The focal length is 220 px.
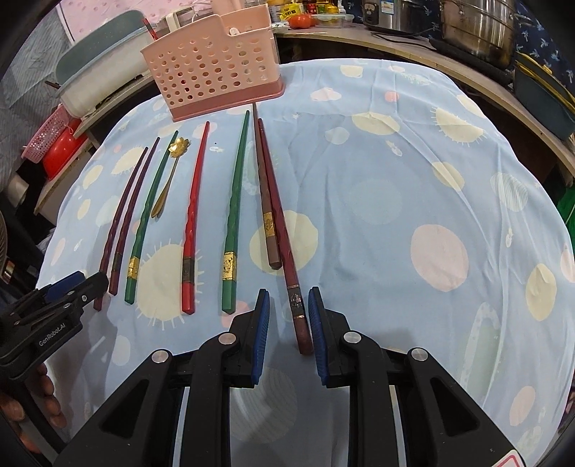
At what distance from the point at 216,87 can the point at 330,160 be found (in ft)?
0.680

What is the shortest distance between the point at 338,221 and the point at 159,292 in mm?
139

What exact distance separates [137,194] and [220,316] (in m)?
0.181

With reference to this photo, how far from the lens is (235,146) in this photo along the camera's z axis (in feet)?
0.695

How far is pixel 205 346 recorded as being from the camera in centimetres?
7.1

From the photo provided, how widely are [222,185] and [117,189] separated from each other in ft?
0.570

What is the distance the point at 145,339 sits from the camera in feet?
0.408

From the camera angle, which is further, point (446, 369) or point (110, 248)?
point (110, 248)

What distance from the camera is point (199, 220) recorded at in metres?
0.169

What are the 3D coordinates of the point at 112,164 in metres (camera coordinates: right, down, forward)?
(-0.291, -0.128, 0.265)

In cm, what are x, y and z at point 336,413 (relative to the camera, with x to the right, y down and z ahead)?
(2.5, 9.0, 8.9)

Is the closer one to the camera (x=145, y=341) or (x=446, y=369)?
(x=446, y=369)

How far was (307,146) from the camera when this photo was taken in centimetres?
19.2

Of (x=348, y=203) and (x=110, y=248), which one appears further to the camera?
(x=110, y=248)

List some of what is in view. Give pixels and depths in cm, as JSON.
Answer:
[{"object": "holder", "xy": [215, 64], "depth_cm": 21.1}, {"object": "dark red chopstick", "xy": [287, 259], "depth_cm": 13.8}]

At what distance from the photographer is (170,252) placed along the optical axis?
0.158 metres

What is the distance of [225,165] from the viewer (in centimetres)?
19.8

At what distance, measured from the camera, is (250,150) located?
20.3 centimetres
